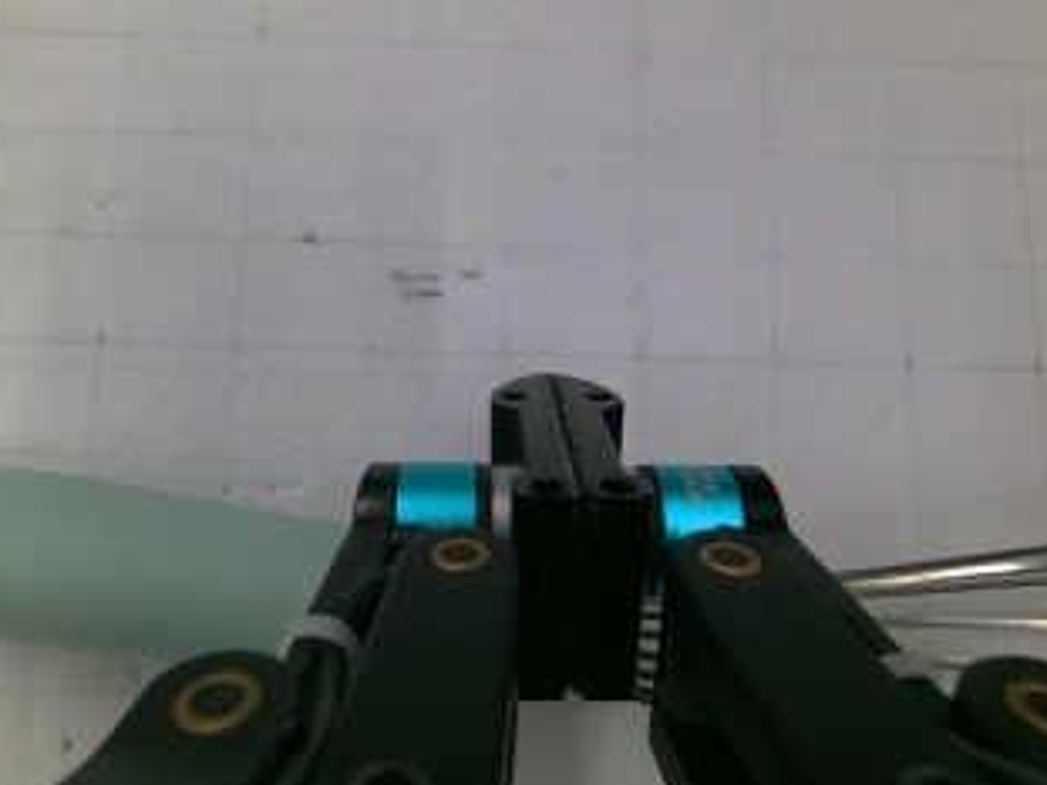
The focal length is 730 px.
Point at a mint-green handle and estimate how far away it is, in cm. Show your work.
Location: (35, 557)
Opposite edges: (40, 643), (56, 475)
Size in the image = √((56 - 40)² + (643 - 475)²) = 169 px
Physical size ≈ 2.5 cm
Depth = focal length · physical size / size in the image = 730 · 2.5 / 169 = 10.8 cm
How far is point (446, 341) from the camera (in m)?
0.129
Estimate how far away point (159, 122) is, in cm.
13.3
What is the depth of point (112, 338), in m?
0.128
